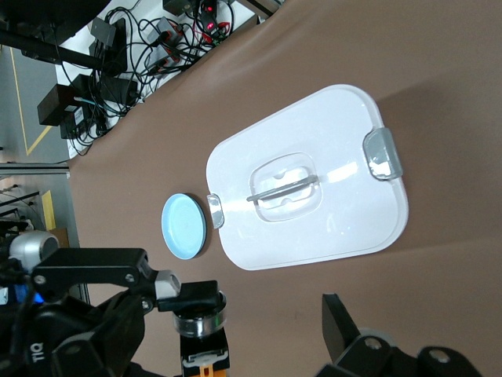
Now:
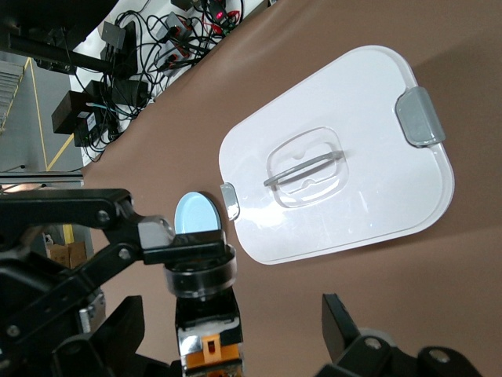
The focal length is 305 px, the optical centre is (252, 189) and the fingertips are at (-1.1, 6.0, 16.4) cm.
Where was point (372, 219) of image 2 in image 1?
[340, 238]
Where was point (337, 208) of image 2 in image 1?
[310, 226]
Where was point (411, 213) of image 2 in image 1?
[372, 236]
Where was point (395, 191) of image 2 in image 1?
[360, 215]
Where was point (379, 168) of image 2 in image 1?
[347, 194]
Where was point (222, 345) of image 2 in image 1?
[214, 370]
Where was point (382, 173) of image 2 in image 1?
[349, 199]
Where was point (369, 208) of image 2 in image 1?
[337, 228]
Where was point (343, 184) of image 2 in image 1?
[316, 206]
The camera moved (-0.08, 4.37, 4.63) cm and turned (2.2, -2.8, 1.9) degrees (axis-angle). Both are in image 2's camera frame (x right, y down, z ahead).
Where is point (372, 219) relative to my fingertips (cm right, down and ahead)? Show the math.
In image 1: (340, 238)
Lens distortion: small
With the camera's turn undone = (340, 238) rotated by (-2.2, 2.8, -1.9) degrees = (359, 248)
Parallax in y = 248 - 219 = 29 px
Pixels from centre = 248 - 189 = 59 px
Depth = (focal length · move down - pixels from centre · move ahead) / parallax = (305 · 4.37 - 59 · 4.63) / 29 = (1332.85 - 273.17) / 29 = 1059.68 / 29 = 36.5 cm
Right of the camera = (x - centre x) · depth / focal length = (372 - 252) · 36.5 / 305 = 14.4 cm
Down from the camera = (y - centre y) · depth / focal length = (219 - 189) · 36.5 / 305 = 3.6 cm
Offset = (right, down, depth) - fingertips = (14.4, 3.6, 36.5) - (-1.1, 6.0, 16.4) = (15.5, -2.4, 20.1) cm
Between the fingers? no
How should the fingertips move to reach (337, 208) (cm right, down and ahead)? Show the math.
In image 1: (310, 226)
Lens distortion: small
With the camera's turn undone = (310, 226) rotated by (-2.2, 2.8, -1.9) degrees = (327, 236)
Parallax in y = 236 - 208 = 28 px
Pixels from centre = 236 - 189 = 47 px
Depth = (focal length · move down - pixels from centre · move ahead) / parallax = (305 · 4.37 - 47 · 4.63) / 28 = (1332.85 - 217.61) / 28 = 1115.24 / 28 = 39.8 cm
Right of the camera = (x - centre x) · depth / focal length = (337 - 252) · 39.8 / 305 = 11.1 cm
Down from the camera = (y - centre y) · depth / focal length = (208 - 189) · 39.8 / 305 = 2.5 cm
Offset = (right, down, depth) - fingertips = (11.1, 2.5, 39.8) - (-1.1, 6.0, 16.4) = (12.2, -3.5, 23.4) cm
Between the fingers? no
